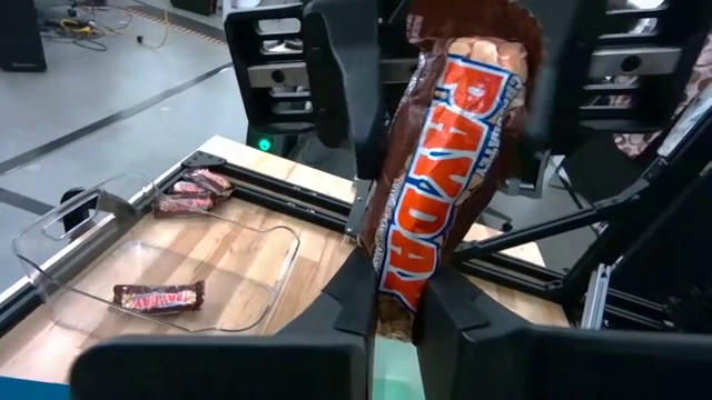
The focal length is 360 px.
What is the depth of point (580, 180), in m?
3.123
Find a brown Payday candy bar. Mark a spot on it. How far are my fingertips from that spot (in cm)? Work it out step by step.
Where the fingertips would meet: at (391, 265), depth ≈ 11.0 cm
Brown Payday candy bar: at (461, 115), depth ≈ 7.9 cm
Ahead = object depth − fingertip depth = 7.9 − 11.0 = -3.1 cm
Right of the fingertips ≈ 1.3 cm
Down from the fingertips ≈ -3.8 cm
Straight-line distance = √(ahead² + right² + down²) = √((-3.1)² + 1.3² + (-3.8)²) = 5.1 cm
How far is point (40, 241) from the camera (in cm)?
41.9
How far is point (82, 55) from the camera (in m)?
2.976
